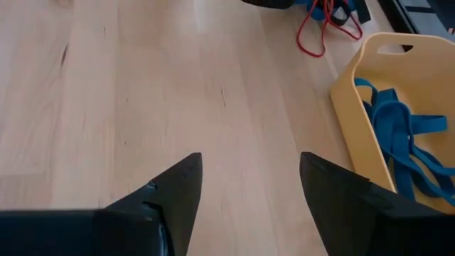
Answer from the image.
To center on the yellow basket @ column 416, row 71, the arm must translate right.
According to the wrist camera, the yellow basket sits relative to the claw's center line at 0.019 m up.
The remaining forward travel before the fingers are even with the yellow basket is 0.201 m.
